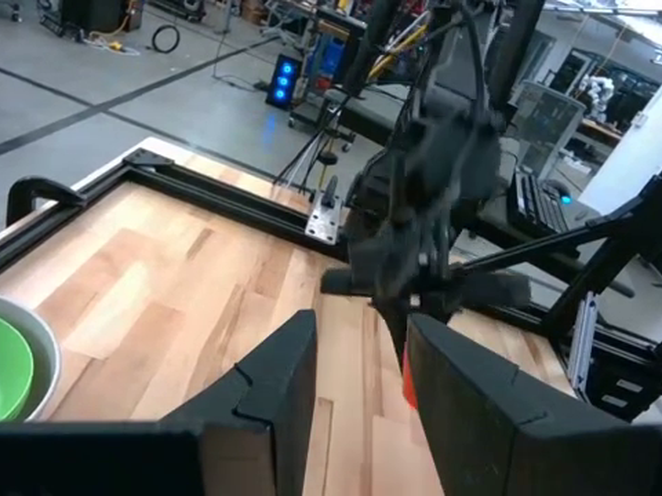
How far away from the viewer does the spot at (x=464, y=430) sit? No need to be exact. ~0.07 meters
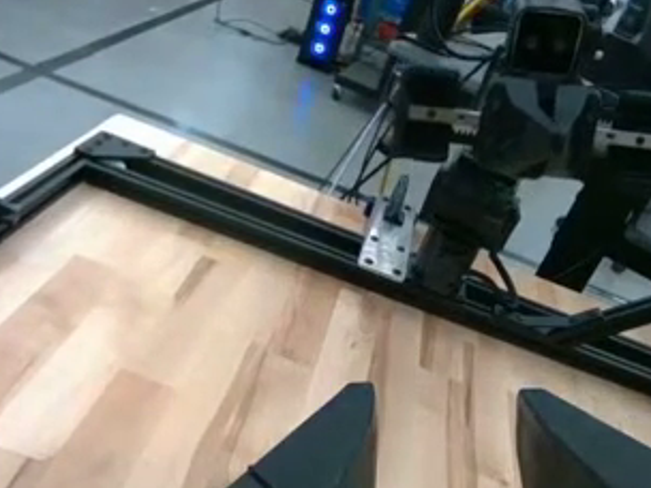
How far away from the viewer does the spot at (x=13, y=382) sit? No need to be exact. ~0.46 meters
